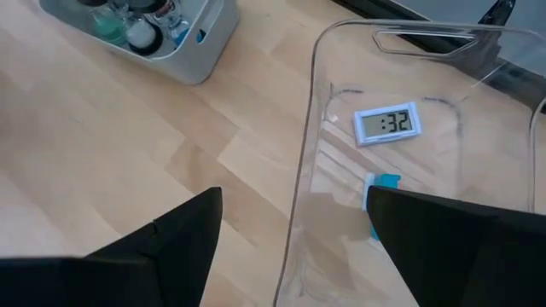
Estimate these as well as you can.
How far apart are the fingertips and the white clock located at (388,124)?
21.7 centimeters
